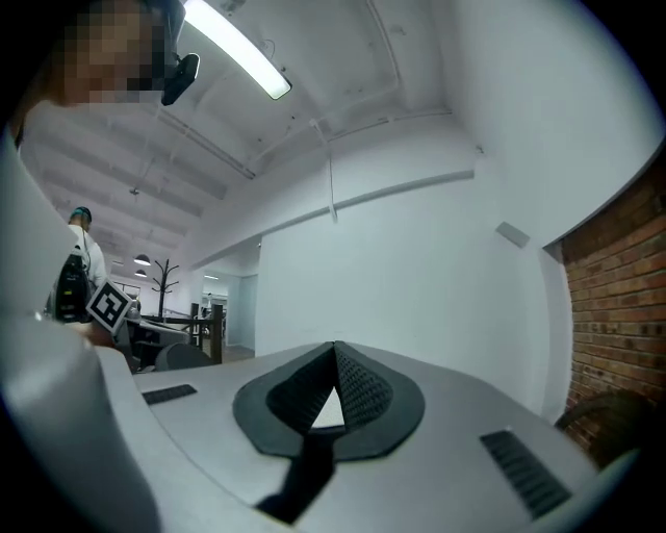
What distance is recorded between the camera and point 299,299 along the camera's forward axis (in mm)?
1399

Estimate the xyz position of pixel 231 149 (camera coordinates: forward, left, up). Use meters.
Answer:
(1.828, 1.580, 1.780)

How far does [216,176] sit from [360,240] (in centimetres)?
327.0

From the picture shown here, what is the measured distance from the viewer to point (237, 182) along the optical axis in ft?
8.840

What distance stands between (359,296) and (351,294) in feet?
0.226

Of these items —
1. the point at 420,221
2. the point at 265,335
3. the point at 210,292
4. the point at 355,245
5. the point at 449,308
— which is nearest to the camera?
the point at 449,308

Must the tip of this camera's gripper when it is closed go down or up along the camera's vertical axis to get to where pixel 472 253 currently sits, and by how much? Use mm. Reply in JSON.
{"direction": "up", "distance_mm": 130}

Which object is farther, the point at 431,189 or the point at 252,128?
the point at 252,128

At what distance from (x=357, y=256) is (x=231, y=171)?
297.6cm

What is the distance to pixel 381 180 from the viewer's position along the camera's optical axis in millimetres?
1244

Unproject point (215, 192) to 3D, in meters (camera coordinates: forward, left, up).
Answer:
(2.728, 2.550, 1.573)

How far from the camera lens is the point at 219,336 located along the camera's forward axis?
2.142 meters

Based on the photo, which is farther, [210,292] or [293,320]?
[210,292]

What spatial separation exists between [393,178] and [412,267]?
2.531 feet

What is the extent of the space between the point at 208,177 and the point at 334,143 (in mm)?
2776

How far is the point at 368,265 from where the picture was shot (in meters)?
1.171

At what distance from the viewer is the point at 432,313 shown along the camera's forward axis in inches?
35.11

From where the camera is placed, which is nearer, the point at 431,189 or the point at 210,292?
the point at 431,189

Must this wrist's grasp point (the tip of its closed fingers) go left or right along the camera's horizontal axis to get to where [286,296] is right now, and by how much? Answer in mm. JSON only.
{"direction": "left", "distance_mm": 456}

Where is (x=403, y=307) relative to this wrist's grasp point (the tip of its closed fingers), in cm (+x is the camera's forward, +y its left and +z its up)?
(88.1, -47.2, -23.5)

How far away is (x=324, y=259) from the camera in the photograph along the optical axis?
137.0 cm

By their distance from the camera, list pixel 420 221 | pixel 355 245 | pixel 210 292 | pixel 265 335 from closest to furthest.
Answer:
pixel 420 221 < pixel 355 245 < pixel 265 335 < pixel 210 292

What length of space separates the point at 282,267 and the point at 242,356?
3.646 m

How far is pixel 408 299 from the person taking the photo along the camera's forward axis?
0.984m

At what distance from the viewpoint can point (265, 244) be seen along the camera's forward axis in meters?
1.819

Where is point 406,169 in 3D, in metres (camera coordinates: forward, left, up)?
(1.157, -0.620, 0.825)

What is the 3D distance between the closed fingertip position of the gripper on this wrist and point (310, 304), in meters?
1.272
